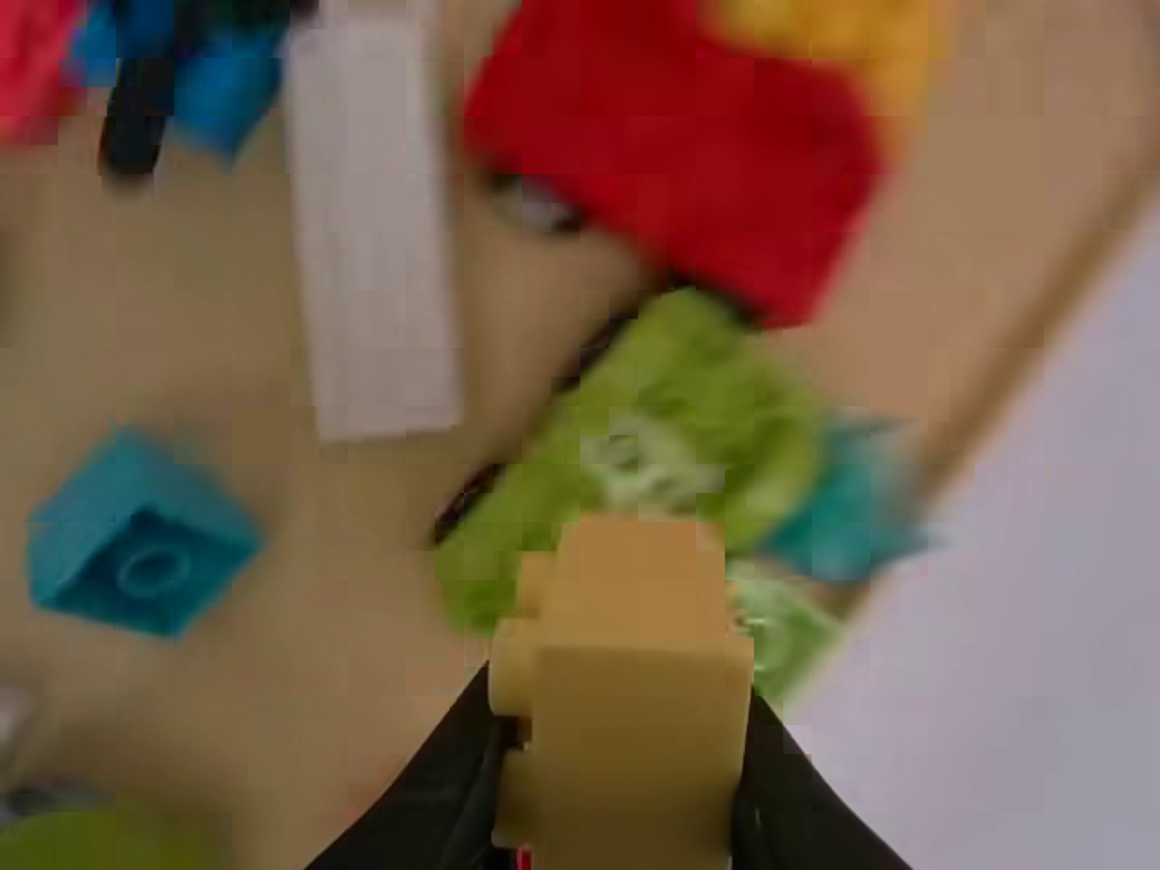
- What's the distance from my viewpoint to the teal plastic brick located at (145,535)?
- 155 mm
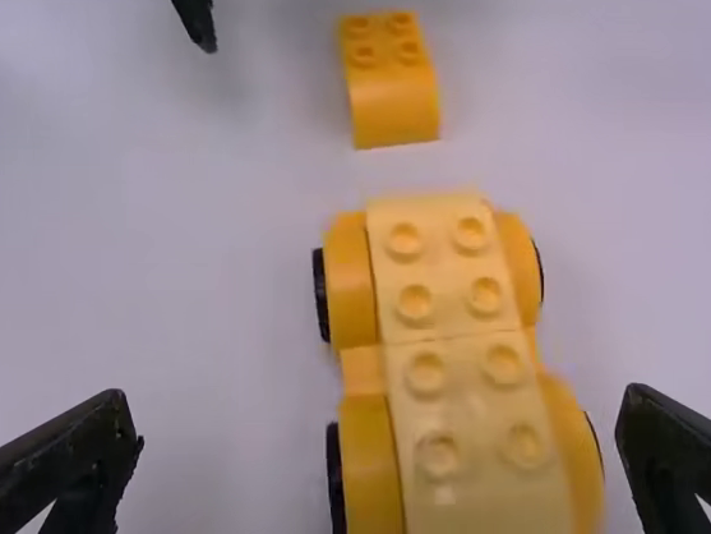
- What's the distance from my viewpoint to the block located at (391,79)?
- 175 mm
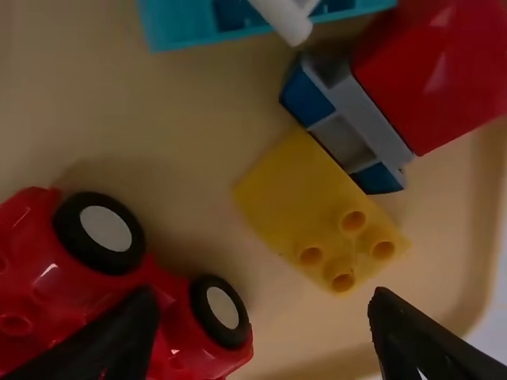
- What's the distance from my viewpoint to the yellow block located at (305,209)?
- 93 mm
